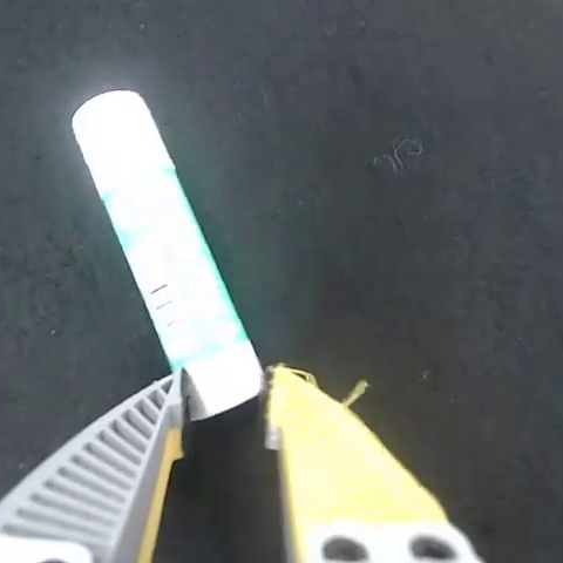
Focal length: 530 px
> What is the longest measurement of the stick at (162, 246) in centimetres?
9.3 cm
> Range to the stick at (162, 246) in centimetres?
14.0 cm
